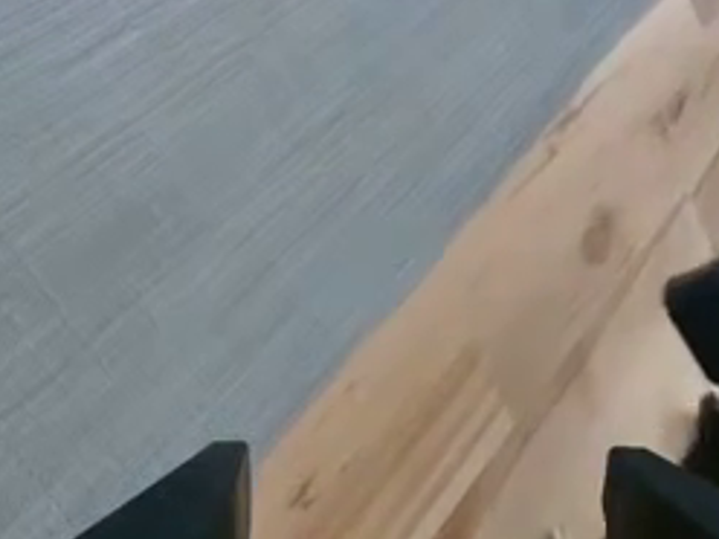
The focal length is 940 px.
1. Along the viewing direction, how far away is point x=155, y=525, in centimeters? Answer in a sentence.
It's roughly 8.0 centimetres from the lens.
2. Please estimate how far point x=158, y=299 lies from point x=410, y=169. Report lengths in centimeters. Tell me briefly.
Just about 12.5 centimetres.
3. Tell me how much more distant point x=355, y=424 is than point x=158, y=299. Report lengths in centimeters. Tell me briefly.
4.3 centimetres farther.
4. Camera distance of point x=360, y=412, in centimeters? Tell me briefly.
Somewhere near 31.6 centimetres.
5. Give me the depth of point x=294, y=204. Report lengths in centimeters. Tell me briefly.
Estimated at 31.5 centimetres.
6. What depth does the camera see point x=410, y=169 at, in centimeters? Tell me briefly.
Around 35.8 centimetres.
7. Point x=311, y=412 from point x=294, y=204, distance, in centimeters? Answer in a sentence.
I'd say 6.9 centimetres.
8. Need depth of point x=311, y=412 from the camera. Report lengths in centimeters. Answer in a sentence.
It's roughly 30.2 centimetres from the lens.
